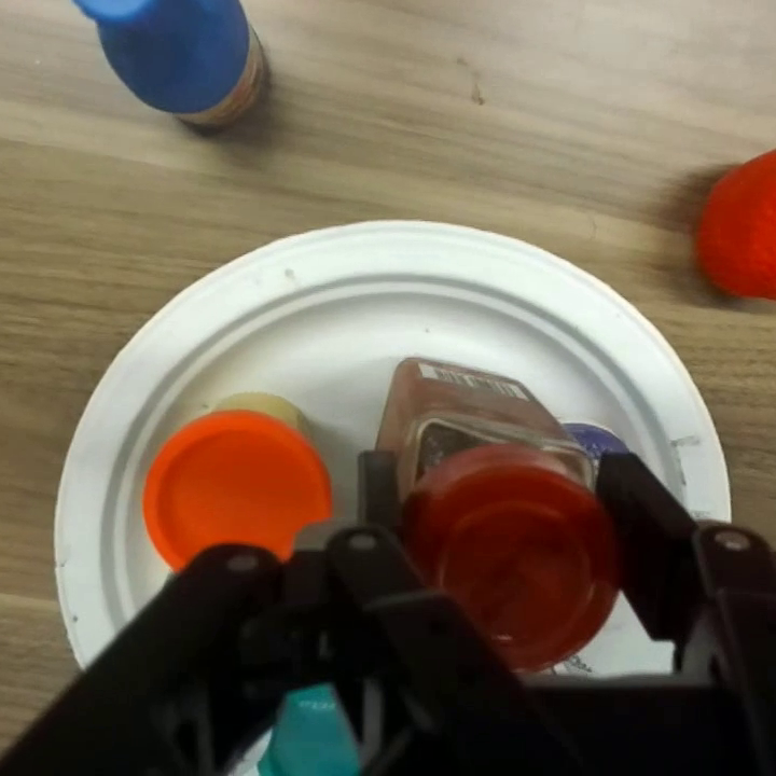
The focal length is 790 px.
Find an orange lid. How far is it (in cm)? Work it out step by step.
Pixel: (236, 488)
Edge pixels: (143, 496), (328, 477)
Size in the image = √((328 − 143)² + (496 − 477)²) = 186 px
Real size ≈ 5.0 cm
Distance = focal length × real size / size in the image = 790 × 5.0 / 186 = 21.2 cm
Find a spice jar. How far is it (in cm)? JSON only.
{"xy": [509, 542], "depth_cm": 14.6}
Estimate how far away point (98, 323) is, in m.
0.255
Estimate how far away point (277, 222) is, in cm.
24.9
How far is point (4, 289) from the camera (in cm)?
25.1
